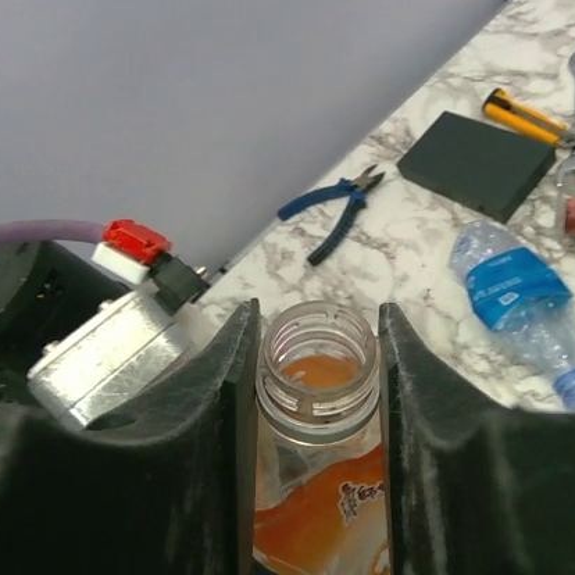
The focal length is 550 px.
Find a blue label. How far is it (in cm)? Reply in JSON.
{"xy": [514, 277], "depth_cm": 51.0}
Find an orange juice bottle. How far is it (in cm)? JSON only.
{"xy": [320, 520], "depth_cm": 13.5}
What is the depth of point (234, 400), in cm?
9.7
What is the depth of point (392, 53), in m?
0.78
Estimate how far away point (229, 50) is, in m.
0.64
